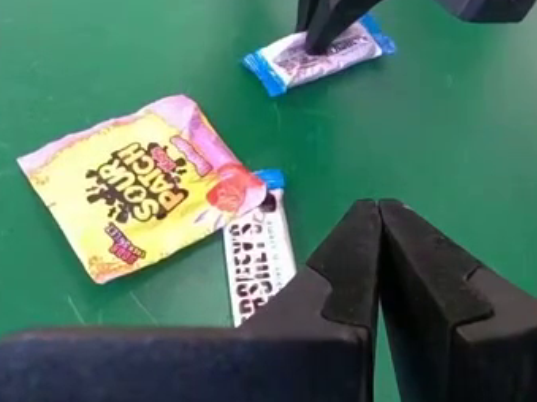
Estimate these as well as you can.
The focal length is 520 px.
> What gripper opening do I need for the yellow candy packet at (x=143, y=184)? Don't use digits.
Eight centimetres.
